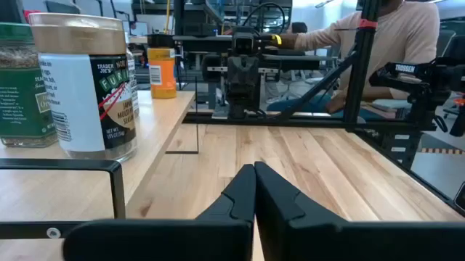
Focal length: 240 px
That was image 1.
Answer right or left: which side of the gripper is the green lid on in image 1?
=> Left.
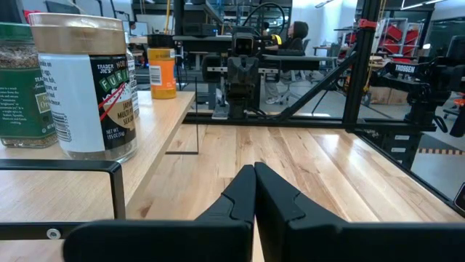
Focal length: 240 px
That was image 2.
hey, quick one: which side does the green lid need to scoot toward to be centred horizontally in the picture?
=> Right.
